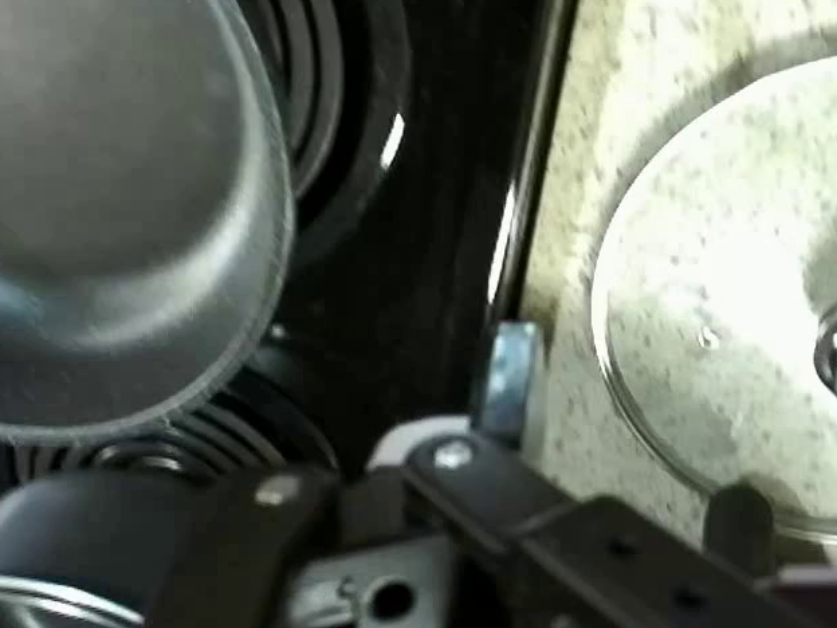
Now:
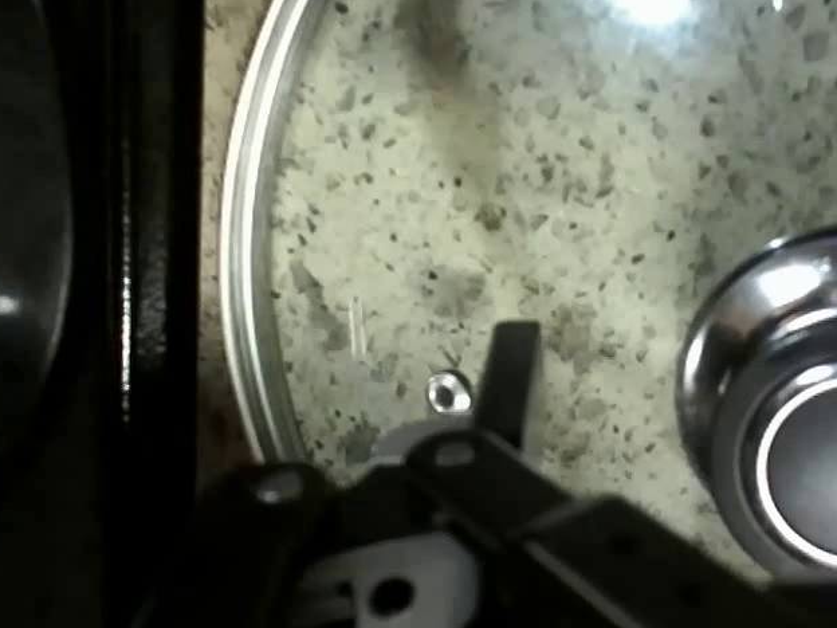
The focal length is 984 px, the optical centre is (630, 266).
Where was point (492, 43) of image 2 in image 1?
[686, 190]
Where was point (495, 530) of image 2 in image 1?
on the gripper
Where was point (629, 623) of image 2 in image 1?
on the gripper
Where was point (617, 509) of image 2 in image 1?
on the gripper
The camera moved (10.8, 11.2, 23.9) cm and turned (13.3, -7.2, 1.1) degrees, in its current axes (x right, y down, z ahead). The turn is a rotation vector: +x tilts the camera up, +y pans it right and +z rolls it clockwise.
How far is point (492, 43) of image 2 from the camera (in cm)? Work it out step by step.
Same point in image 1: (686, 190)
Lens distortion: small
Corrected for the turn = (686, 190) rotated by (-13.3, 7.2, -1.1) degrees = (814, 418)
Disparity in y = 418 − 43 = 375 px
Pixels from centre = 418 − 266 = 152 px
Depth = (focal length × move down − pixels from centre × move ahead) ÷ disparity = (984 × 11.2 − 152 × 23.9) ÷ 375 = (11020.8 − 3632.8) ÷ 375 = 7388 ÷ 375 = 19.7 cm
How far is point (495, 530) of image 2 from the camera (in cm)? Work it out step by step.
Same point in image 1: it moves with the camera, so can't triangulate
Depth by eye ≈ 9.9 cm
